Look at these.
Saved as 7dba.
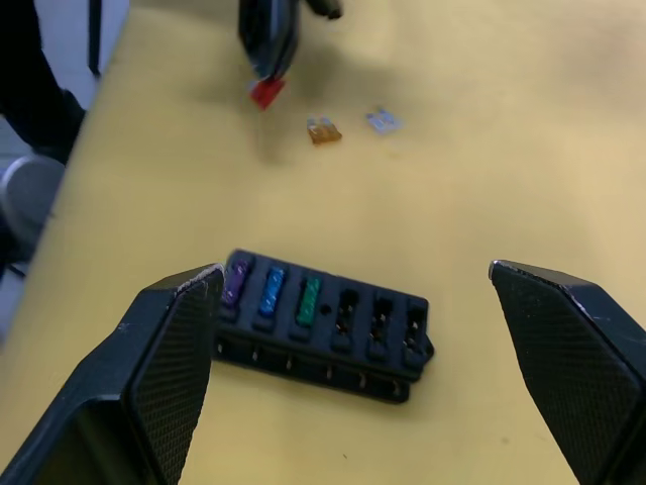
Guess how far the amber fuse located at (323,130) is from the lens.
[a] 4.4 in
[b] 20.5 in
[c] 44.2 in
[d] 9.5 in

[d]

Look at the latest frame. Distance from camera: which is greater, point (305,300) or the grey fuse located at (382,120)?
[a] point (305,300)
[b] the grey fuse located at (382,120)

[b]

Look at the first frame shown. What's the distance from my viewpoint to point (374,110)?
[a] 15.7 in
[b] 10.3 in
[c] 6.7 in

[b]

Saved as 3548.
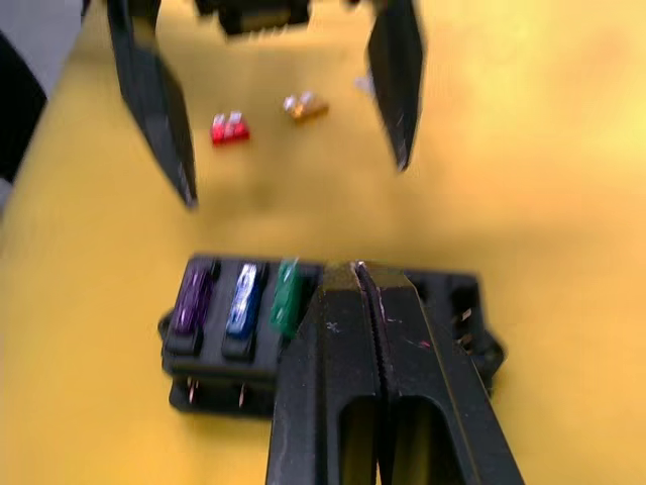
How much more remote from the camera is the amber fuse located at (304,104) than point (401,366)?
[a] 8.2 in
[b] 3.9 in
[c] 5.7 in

[c]

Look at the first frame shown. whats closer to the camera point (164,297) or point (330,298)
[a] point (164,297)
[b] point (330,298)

[a]

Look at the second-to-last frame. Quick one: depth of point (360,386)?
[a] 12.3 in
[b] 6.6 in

[b]

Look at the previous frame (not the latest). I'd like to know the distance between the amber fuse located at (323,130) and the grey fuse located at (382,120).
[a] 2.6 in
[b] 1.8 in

[b]

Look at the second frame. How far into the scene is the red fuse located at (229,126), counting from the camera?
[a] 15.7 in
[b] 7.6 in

[b]

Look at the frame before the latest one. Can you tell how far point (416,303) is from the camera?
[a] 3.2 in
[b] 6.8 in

[b]

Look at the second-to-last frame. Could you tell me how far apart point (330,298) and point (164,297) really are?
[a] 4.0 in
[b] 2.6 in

[a]

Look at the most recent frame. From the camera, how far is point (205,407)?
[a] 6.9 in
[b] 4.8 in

[b]

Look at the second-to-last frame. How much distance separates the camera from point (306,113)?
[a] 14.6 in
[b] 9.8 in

[b]

